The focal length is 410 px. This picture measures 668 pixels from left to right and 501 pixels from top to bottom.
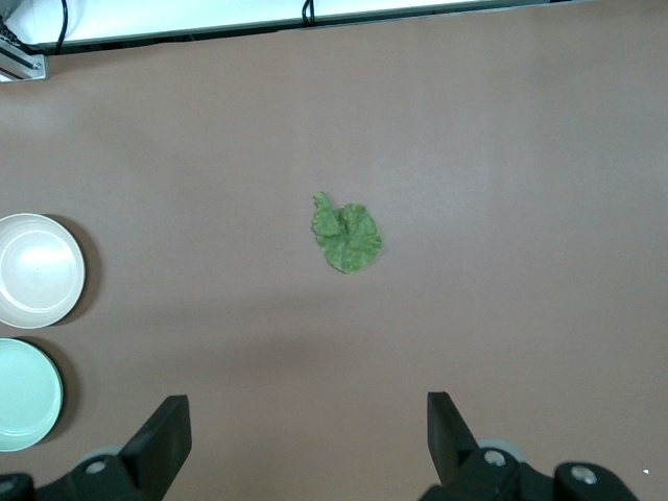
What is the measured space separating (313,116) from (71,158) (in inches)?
17.05

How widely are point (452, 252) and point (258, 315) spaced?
1.152 feet

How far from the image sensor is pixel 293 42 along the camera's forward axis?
2.246ft

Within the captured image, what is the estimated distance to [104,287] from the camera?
71.1 cm

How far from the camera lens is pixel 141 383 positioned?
715mm

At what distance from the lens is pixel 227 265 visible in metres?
0.702

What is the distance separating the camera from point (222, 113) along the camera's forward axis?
693mm

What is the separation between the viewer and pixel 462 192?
0.683 m

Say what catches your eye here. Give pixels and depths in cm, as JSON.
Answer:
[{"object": "beige plate", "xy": [40, 269], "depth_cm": 70.1}, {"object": "mint plate", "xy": [26, 395], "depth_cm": 70.4}, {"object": "lettuce", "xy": [349, 236], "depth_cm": 69.0}]

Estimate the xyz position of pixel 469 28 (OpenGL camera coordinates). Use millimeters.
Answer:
(223, 376, -673)

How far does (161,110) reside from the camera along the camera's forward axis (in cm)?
69.7

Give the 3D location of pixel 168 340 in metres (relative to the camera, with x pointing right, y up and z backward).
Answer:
(-0.296, -0.156, -0.710)

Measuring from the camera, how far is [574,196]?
0.676 meters

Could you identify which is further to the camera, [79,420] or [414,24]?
[79,420]

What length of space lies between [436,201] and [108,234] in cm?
57.6

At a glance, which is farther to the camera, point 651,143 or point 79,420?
point 79,420

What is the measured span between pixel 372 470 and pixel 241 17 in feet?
2.684
